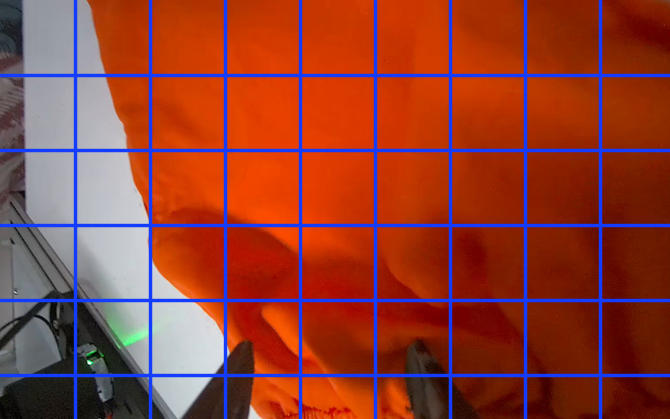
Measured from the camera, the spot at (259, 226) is 5.7 inches away.
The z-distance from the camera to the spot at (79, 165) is 11.2 inches.
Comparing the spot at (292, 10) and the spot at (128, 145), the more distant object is the spot at (128, 145).
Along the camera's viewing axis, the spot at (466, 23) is 3.1 inches out.
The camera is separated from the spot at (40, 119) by 12.8 inches.
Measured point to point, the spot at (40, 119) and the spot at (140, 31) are 10.2 inches apart.
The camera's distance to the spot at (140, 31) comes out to 7.0 inches.
